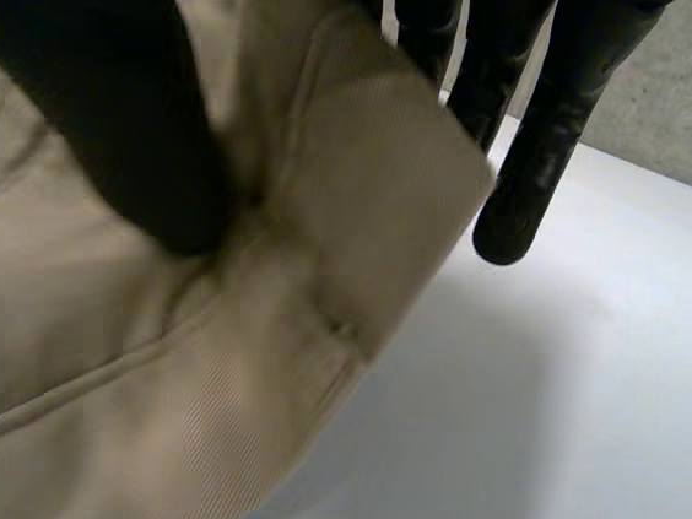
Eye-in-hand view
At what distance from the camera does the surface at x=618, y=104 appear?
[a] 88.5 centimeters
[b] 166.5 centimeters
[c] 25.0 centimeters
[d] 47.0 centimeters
d
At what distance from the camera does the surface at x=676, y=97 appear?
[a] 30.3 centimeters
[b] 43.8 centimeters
b
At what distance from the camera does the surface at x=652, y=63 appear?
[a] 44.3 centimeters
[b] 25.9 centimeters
a
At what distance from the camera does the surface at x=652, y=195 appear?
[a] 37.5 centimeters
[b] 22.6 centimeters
a
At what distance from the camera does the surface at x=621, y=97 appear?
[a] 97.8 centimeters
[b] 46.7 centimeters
b
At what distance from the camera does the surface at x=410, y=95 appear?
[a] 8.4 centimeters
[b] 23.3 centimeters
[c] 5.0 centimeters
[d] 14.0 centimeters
a
